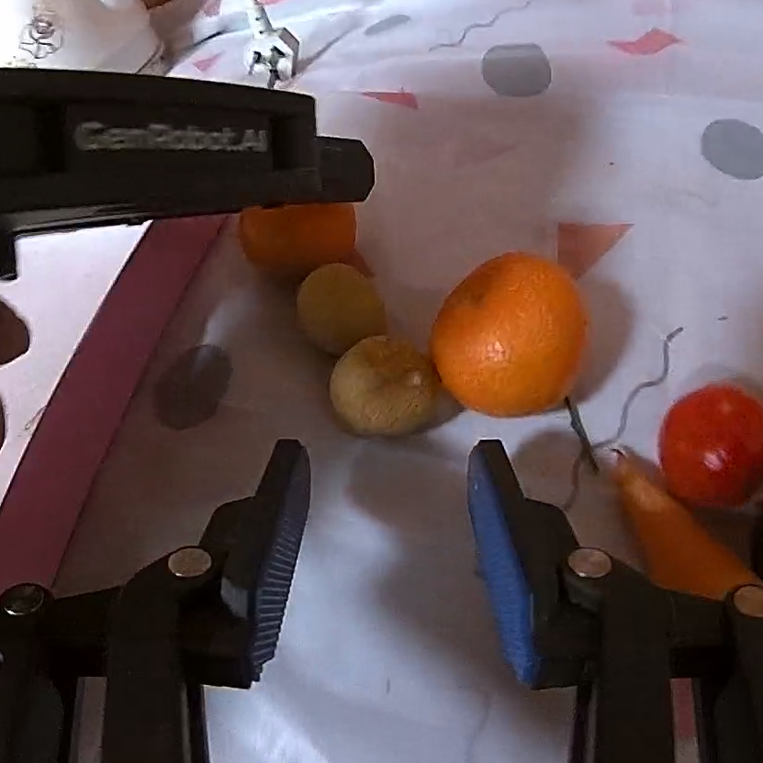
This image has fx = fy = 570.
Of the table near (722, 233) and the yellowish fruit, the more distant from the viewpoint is the table.
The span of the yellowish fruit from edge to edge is 0.027 m.
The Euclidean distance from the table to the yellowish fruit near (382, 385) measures 0.122 m.
